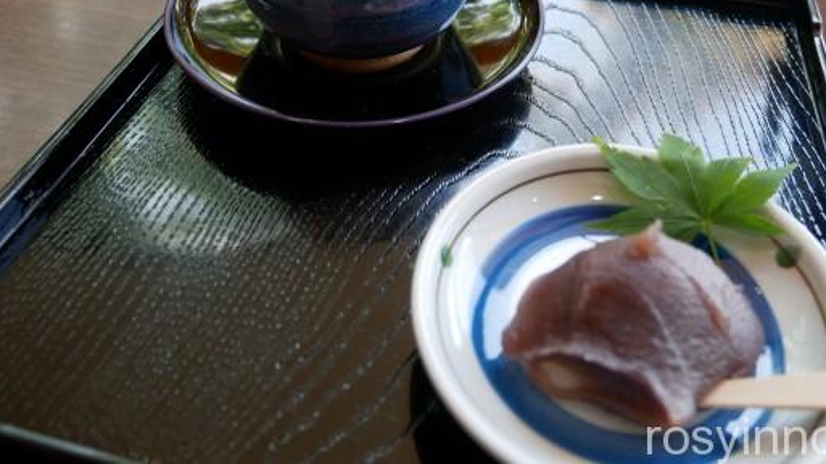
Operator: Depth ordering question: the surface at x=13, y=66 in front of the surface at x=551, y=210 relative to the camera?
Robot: No.
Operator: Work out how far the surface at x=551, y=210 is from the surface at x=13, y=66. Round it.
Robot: Somewhere around 0.20 metres.
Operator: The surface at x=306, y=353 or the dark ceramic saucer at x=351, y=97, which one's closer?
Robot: The surface at x=306, y=353 is nearer the lens.
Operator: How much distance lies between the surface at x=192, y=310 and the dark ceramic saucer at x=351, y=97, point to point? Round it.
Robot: I get 0.10 metres.
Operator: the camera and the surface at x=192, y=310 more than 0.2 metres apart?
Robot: Yes.
